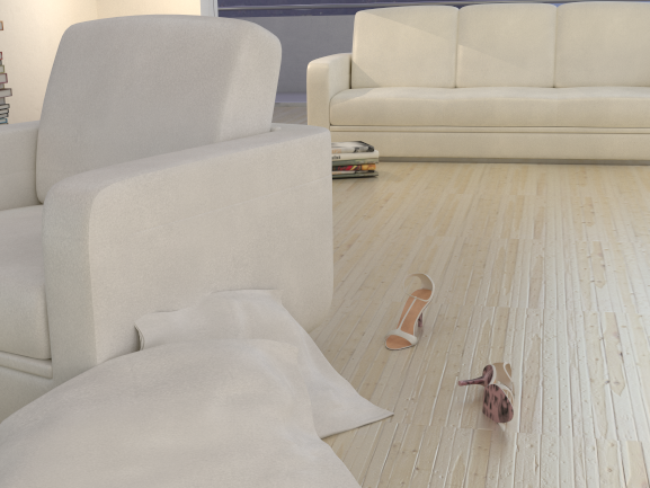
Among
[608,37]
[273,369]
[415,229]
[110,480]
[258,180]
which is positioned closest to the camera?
[110,480]

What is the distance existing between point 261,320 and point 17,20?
3944 millimetres

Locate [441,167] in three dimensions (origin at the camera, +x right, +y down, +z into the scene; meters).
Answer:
(0.63, -0.42, 5.50)

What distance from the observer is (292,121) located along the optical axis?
7847 millimetres

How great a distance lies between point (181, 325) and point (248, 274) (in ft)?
0.86

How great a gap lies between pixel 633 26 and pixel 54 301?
4.81 meters

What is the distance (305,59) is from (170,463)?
8577 millimetres

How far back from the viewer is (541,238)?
382cm

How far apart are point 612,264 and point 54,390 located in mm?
2198

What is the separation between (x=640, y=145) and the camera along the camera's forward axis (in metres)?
5.41

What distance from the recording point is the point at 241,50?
2.35m

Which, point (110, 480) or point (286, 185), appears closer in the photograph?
point (110, 480)

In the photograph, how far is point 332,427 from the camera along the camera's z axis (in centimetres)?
209

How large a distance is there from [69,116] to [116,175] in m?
0.77

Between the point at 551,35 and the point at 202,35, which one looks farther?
the point at 551,35

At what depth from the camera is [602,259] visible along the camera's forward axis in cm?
349

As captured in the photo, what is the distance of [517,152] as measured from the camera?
5.55 metres

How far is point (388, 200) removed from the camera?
4612 mm

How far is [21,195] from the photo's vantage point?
263cm

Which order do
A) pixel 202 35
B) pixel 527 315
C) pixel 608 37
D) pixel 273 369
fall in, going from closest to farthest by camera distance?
pixel 273 369, pixel 202 35, pixel 527 315, pixel 608 37

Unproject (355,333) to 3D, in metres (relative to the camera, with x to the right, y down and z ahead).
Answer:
(0.08, 0.24, 2.74)

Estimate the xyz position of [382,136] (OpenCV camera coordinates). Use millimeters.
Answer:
(324, -605, 5686)

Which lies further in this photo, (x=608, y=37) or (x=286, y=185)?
(x=608, y=37)
